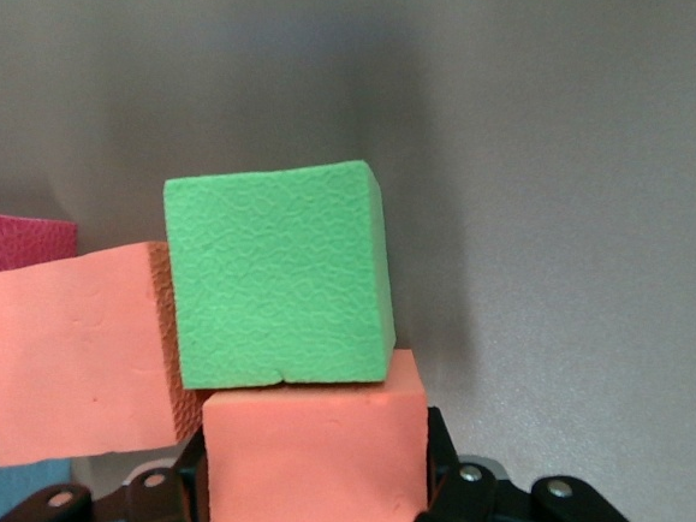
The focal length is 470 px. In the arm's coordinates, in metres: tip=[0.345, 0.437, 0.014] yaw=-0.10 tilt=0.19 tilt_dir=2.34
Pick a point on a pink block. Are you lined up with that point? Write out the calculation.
Pink block: at (314, 463)
Spot straight below the gripper: (325, 425)
Offset right in the picture ≈ 0.006 m, after correcting for the viewing angle (in raw pixels, the point is left of the landing spot)
Offset up in the picture ≈ 0.005 m, after correcting for the viewing angle (in raw pixels, the point is below the landing spot)
Picture right, in the arm's axes = (cos(yaw), sin(yaw)) = (cos(-0.10), sin(-0.10)) = (0.995, -0.100)
Picture up, in the arm's axes = (-sin(yaw), cos(yaw)) = (0.100, 0.995)
Move = offset right * picture right + offset up * picture up = 0.006 * (0.995, -0.100) + 0.005 * (0.100, 0.995) = (0.006, 0.004) m
Target = tip + move = (0.345, 0.437) + (0.006, 0.004) = (0.351, 0.441) m
Length of the move = sqrt(0.006^2 + 0.004^2) = 0.007 m
Lined up (within 0.02 m)? 0.007 < 0.02, so yes
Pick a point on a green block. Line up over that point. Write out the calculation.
Green block: at (277, 253)
Spot straight below the gripper: (325, 425)
Offset right in the picture ≈ -0.003 m
Offset up in the picture ≈ 0.060 m
Picture right, in the arm's axes = (cos(yaw), sin(yaw)) = (cos(-0.10), sin(-0.10)) = (0.995, -0.100)
Picture up, in the arm's axes = (-sin(yaw), cos(yaw)) = (0.100, 0.995)
Move = offset right * picture right + offset up * picture up = -0.003 * (0.995, -0.100) + 0.060 * (0.100, 0.995) = (0.003, 0.060) m
Target = tip + move = (0.345, 0.437) + (0.003, 0.060) = (0.348, 0.497) m
Length of the move = sqrt(0.003^2 + 0.060^2) = 0.060 m
Lined up before the move (within 0.02 m)? 0.060 >= 0.02, so no
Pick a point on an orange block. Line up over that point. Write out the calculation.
Orange block: at (77, 332)
Spot straight below the gripper: (325, 425)
Offset right in the picture ≈ -0.062 m
Offset up in the picture ≈ 0.038 m
Picture right, in the arm's axes = (cos(yaw), sin(yaw)) = (cos(-0.10), sin(-0.10)) = (0.995, -0.100)
Picture up, in the arm's axes = (-sin(yaw), cos(yaw)) = (0.100, 0.995)
Move = offset right * picture right + offset up * picture up = -0.062 * (0.995, -0.100) + 0.038 * (0.100, 0.995) = (-0.058, 0.044) m
Target = tip + move = (0.345, 0.437) + (-0.058, 0.044) = (0.287, 0.481) m
Length of the move = sqrt((-0.058)^2 + 0.044^2) = 0.073 m
Lined up before the move (within 0.02 m)? 0.073 >= 0.02, so no
